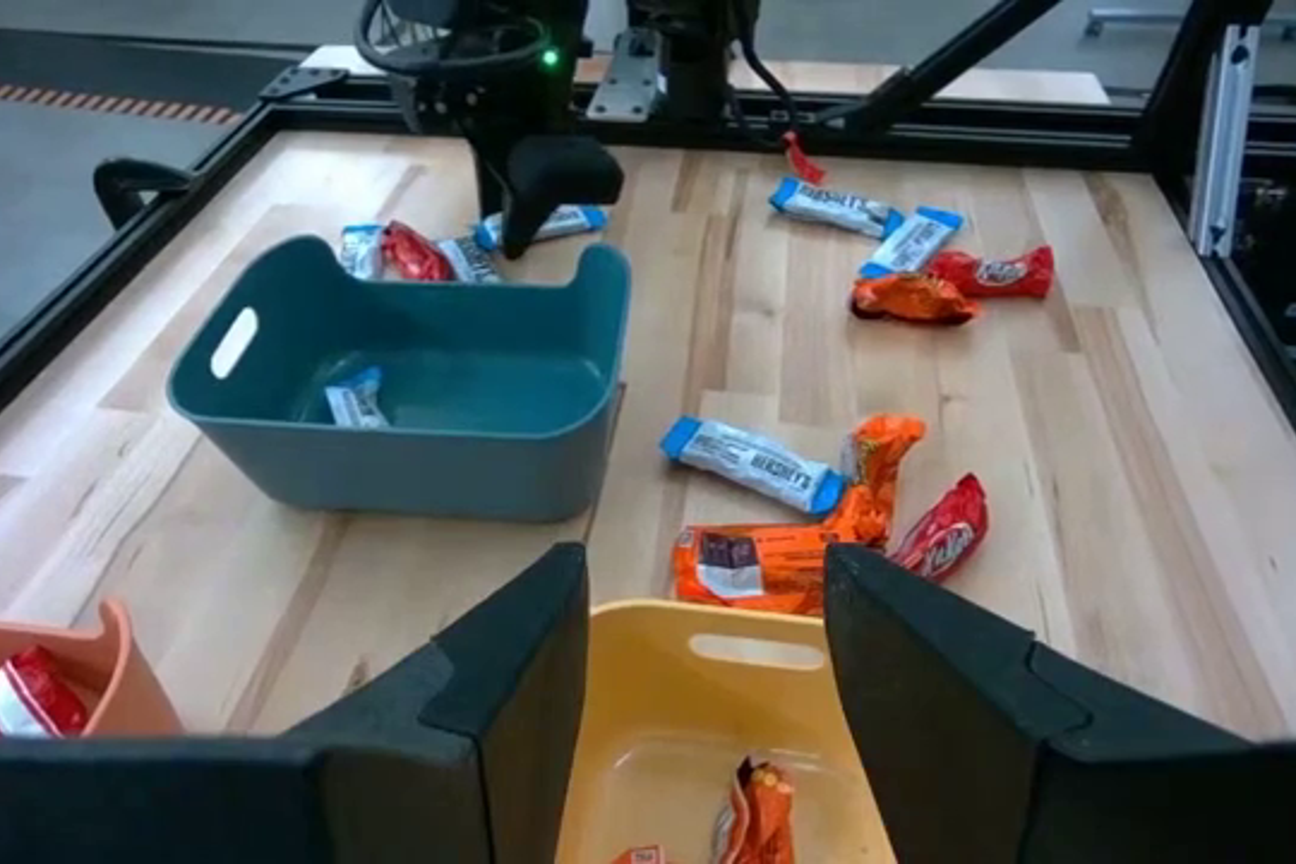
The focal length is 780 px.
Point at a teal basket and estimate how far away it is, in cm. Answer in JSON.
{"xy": [495, 356], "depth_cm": 45.6}
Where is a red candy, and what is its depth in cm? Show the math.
Pixel: (1018, 277)
Opposite edges: (927, 271), (1052, 271)
Size in the image = 1052 - 927 = 125 px
Real size ≈ 7.6 cm
Depth = focal length · real size / size in the image = 780 · 7.6 / 125 = 47.4 cm
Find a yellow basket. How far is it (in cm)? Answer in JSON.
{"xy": [714, 694], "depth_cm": 28.8}
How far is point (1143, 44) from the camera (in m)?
2.76
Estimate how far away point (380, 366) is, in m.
0.46
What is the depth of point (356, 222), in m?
0.58
